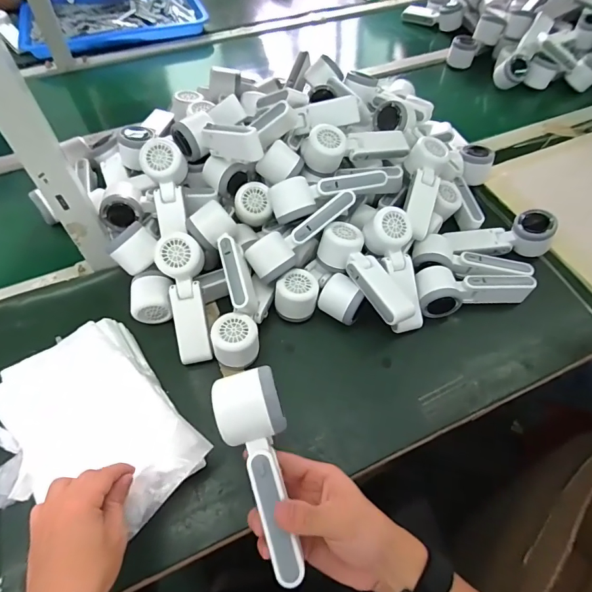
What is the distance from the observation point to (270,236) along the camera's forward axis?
54.4 centimetres

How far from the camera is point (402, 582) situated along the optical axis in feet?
1.089

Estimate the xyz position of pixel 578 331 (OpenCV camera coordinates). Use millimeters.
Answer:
(387, 49, 553)

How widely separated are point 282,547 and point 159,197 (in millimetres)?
455

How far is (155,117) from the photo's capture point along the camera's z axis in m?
0.719

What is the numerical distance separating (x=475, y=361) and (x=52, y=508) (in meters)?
0.499

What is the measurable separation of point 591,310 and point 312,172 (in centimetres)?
45.0

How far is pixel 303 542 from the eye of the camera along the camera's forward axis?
353 mm

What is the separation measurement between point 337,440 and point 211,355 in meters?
0.189

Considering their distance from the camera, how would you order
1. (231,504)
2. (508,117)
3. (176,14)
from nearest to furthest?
(231,504) → (508,117) → (176,14)

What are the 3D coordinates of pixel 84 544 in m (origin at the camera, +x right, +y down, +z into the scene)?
(-0.167, 0.196, 0.318)

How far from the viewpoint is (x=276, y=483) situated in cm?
32.6

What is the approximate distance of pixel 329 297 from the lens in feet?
1.770

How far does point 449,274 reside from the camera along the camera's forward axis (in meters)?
0.563

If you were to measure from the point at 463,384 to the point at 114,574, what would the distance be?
0.428 metres

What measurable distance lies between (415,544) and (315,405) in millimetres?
196

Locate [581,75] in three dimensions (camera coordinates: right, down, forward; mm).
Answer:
(618, -479, 874)

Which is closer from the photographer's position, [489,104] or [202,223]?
[202,223]

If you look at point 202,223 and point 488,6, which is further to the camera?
point 488,6

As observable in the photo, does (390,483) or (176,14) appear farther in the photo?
(176,14)

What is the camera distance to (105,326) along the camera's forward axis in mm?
514

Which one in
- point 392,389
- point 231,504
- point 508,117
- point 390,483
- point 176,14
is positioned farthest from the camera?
point 176,14

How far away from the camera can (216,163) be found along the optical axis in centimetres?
59.4
